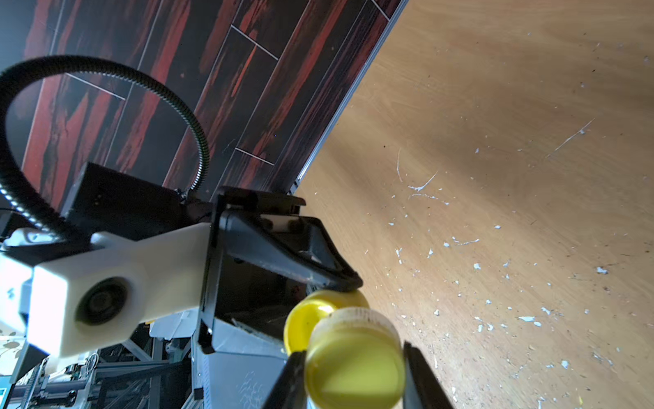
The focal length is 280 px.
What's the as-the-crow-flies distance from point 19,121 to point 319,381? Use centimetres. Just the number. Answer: 77.5
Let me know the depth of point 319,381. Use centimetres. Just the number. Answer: 8.2
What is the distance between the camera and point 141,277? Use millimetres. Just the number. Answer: 134
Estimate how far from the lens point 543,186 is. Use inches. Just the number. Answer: 11.8
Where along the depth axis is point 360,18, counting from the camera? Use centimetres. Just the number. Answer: 66.9
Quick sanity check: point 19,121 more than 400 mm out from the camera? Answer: yes
